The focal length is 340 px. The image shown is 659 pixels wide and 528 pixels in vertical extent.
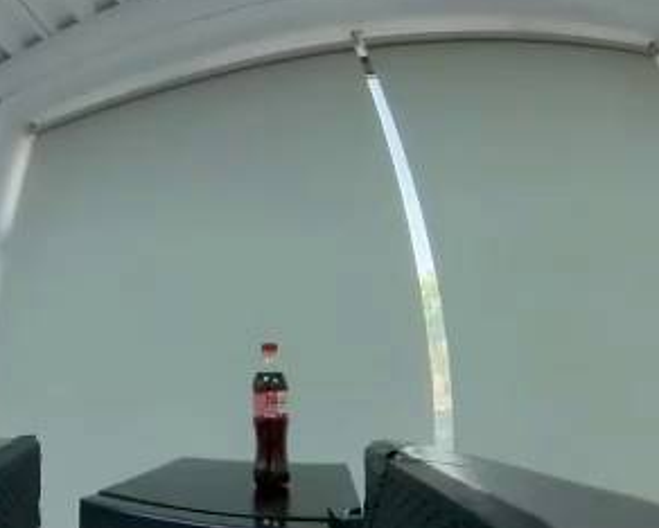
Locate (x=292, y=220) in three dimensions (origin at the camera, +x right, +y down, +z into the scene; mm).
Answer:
(-116, -143, 1120)

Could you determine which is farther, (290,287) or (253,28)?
(253,28)

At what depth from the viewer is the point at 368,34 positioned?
53.90 inches

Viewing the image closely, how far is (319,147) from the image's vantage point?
121.7cm

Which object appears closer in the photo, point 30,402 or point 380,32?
point 30,402

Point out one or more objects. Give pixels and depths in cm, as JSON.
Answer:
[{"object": "bottle", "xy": [271, 418], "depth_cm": 51.4}]

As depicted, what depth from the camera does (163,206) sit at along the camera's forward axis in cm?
113.1

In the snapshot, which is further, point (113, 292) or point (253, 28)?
point (253, 28)

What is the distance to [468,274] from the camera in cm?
107.4

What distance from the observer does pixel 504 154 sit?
122.2 cm

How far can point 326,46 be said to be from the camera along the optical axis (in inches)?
53.60

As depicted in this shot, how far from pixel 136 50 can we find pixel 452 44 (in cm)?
136.9

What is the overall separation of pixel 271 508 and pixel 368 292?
2.361 ft

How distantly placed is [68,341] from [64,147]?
38.47 inches

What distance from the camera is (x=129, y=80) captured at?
1.267 meters

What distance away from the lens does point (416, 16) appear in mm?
1345

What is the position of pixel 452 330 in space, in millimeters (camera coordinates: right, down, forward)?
(356, 184, 1017)

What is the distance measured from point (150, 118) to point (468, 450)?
1.661 m
